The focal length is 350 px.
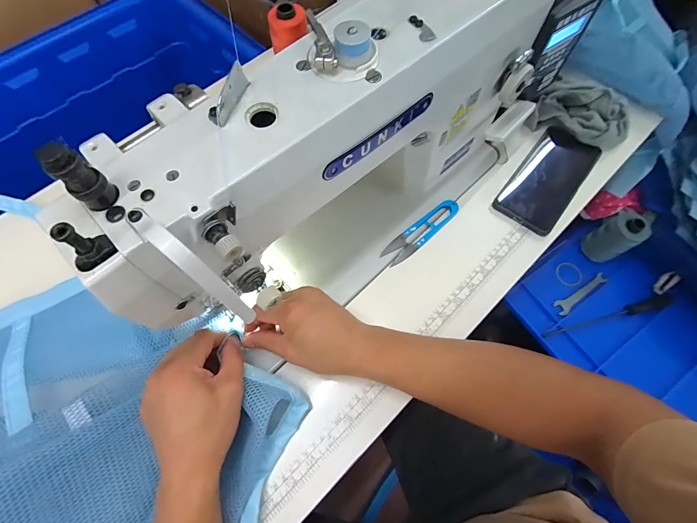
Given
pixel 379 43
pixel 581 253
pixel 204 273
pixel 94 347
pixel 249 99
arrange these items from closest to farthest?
1. pixel 204 273
2. pixel 249 99
3. pixel 379 43
4. pixel 94 347
5. pixel 581 253

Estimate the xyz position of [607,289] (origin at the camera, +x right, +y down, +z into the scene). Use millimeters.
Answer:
(565, 60, 758)

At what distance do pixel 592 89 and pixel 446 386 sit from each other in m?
0.446

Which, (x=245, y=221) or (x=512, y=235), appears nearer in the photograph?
(x=245, y=221)

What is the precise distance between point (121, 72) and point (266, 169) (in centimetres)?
108.3

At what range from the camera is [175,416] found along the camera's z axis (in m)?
0.280

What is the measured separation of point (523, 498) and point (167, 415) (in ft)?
1.443

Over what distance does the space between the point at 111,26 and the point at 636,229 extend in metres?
1.296

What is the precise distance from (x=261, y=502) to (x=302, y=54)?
38.7 centimetres

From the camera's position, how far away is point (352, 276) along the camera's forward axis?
424mm

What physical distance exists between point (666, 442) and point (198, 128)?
39.3cm

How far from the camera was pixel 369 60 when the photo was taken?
0.810 feet

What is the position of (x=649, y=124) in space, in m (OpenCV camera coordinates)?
(0.428, -0.195, 0.494)

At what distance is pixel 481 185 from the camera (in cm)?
47.1

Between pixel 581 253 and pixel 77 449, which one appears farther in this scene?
pixel 581 253

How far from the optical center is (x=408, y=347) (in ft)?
1.086

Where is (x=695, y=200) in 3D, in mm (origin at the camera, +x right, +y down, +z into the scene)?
(653, -115, 654)

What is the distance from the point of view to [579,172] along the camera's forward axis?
0.462m

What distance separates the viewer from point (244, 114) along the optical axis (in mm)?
231

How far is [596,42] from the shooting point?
661mm

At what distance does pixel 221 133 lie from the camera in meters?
0.225

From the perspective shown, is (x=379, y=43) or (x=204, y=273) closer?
(x=204, y=273)

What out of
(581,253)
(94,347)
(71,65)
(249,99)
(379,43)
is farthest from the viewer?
(71,65)
